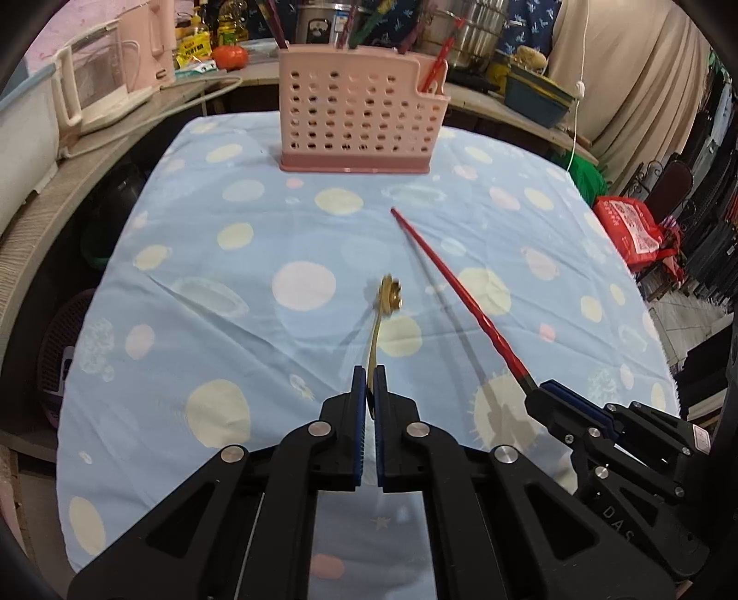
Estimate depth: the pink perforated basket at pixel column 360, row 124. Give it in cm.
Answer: 25.6 cm
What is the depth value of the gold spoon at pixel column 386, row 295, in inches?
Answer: 8.1 in
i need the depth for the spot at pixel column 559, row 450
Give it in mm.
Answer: 158 mm
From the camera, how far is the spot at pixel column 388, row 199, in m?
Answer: 0.282 m
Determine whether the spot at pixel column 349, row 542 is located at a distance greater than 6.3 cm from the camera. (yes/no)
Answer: yes
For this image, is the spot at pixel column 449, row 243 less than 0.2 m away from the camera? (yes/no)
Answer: no
